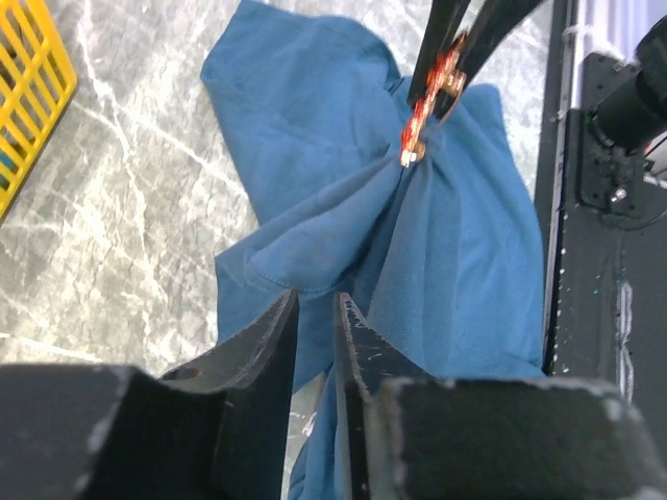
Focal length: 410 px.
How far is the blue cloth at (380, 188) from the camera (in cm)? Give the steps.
Physical span ≈ 26.0 cm
Endpoints: (249, 196), (521, 180)
Span in the image = √((521 − 249)² + (196 − 180)²) = 272 px
Distance from the camera = focal length × physical span ÷ span in the image = 410 × 26.0 ÷ 272 = 39.2 cm
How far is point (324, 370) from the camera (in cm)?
31.1
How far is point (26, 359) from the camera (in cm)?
30.3
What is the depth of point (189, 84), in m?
0.392
